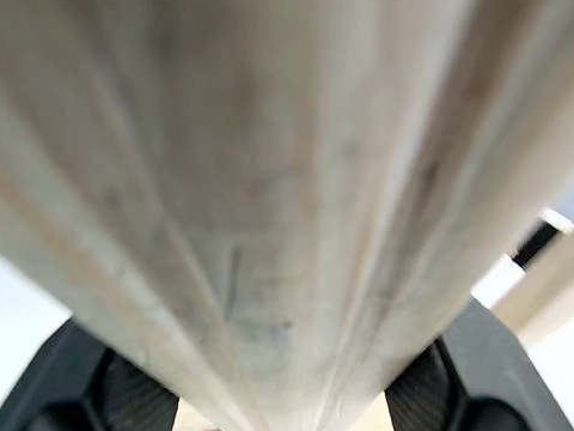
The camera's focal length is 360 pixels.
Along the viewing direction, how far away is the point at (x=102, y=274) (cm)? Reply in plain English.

In camera coordinates, the point at (x=102, y=274) has a depth of 6.0 cm.

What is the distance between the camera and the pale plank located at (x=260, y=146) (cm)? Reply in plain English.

Seen from the camera, the pale plank located at (x=260, y=146) lies at a depth of 5.3 cm.

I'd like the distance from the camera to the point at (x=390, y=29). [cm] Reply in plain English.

Relative to the camera, the point at (x=390, y=29) sits at a depth of 4.9 cm.

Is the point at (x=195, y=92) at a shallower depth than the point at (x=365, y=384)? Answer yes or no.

Yes

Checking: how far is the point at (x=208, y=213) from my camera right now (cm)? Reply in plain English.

From the viewpoint of this photo, the point at (x=208, y=213) is 5.7 cm away.

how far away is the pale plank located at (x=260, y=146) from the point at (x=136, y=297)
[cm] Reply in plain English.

distance from the point at (x=136, y=297) to the pale plank located at (x=260, y=146) is roughly 3.4 cm

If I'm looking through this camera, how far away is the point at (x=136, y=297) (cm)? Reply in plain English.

The range from the camera to the point at (x=136, y=297) is 6.2 cm.

